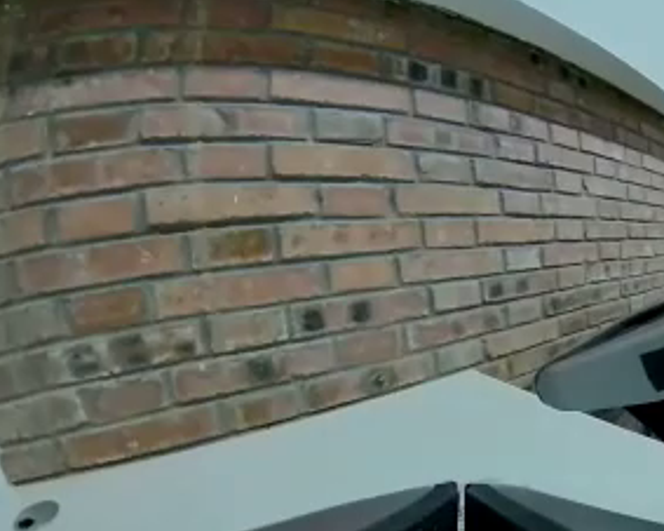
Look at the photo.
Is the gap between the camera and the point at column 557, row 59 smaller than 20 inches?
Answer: no
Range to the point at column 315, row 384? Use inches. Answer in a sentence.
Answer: From the viewpoint of this photo, the point at column 315, row 384 is 21.8 inches away.
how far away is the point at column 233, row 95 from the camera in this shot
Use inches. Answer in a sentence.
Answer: Seen from the camera, the point at column 233, row 95 lies at a depth of 20.7 inches.
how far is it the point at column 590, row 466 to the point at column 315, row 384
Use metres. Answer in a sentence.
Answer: The point at column 590, row 466 and the point at column 315, row 384 are 0.410 metres apart.
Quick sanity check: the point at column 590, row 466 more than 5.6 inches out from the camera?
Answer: yes
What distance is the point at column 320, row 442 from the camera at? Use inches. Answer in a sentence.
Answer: In camera coordinates, the point at column 320, row 442 has a depth of 18.2 inches.
